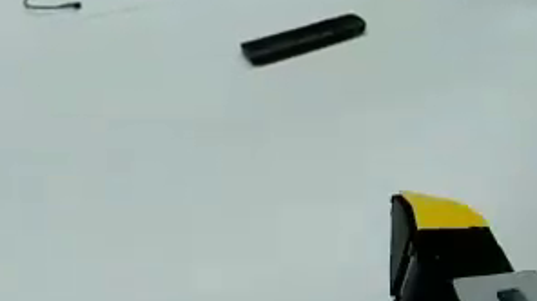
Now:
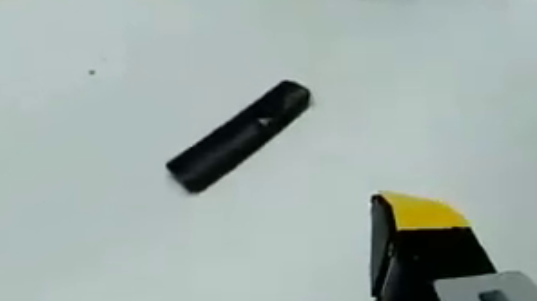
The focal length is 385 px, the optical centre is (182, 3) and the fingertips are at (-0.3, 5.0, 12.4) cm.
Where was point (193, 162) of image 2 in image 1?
[262, 46]
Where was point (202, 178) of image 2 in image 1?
[266, 57]
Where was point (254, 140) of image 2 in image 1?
[315, 43]
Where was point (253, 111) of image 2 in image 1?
[320, 26]
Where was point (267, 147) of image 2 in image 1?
[324, 51]
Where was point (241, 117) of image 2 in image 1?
[310, 27]
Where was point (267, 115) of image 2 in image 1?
[330, 30]
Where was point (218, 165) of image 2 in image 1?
[282, 52]
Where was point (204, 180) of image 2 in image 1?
[268, 58]
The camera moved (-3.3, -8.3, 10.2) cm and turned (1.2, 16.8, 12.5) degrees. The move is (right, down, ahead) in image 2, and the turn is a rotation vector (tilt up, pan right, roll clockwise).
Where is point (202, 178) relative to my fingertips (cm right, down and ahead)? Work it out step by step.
In image 1: (266, 57)
Lens distortion: too large to triangulate
Depth ≈ 28.9 cm
Right of the camera ≈ 1.6 cm
Down from the camera ≈ 14.2 cm
From the fingertips = (right, down, depth) - fingertips = (1.6, 14.2, 28.9) - (-0.3, 5.0, 12.4) = (1.9, 9.2, 16.5) cm
Would the fingertips close on that exact spot? no
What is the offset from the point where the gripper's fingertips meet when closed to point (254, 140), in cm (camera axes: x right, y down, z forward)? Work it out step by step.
In image 1: (315, 43)
Lens distortion: small
With the camera's turn undone = (315, 43) rotated by (-1.2, -16.8, -12.5) degrees = (204, 32)
Shift in y = 32 - 140 = -108 px
Pixels from centre = 32 - 3 = 29 px
Depth = (focal length · move down - pixels from centre · move ahead) / shift = (385 · (-8.3) - 29 · 10.2) / (-108) = (-3195.5 - 295.8) / (-108) = -3491.3 / (-108) = 32.3 cm
Right of the camera ≈ 6.4 cm
Down from the camera ≈ 12.2 cm
From the fingertips = (right, down, depth) - fingertips = (6.4, 12.2, 32.3) - (-0.3, 5.0, 12.4) = (6.7, 7.2, 19.9) cm
Would the fingertips close on that exact spot? no
